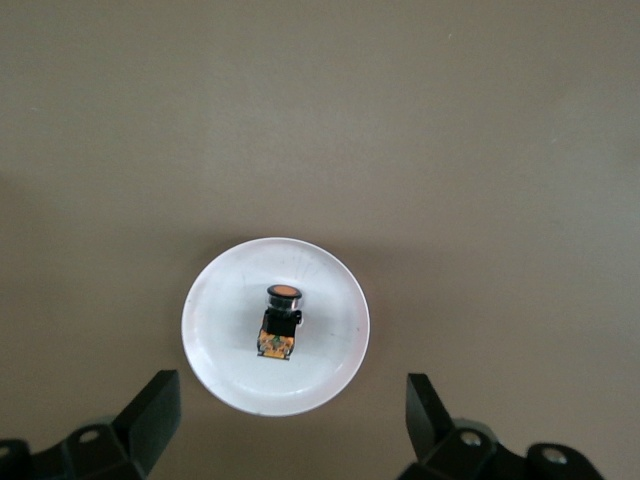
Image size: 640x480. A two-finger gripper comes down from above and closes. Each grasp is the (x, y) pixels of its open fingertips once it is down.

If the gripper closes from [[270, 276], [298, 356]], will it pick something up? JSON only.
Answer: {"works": true}

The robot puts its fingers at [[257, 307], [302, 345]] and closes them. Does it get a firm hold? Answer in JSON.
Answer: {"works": true}

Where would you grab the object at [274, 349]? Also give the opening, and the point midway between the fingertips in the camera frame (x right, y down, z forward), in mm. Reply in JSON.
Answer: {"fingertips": [[253, 312], [309, 324]], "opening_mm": 58, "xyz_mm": [-42, 78, 396]}

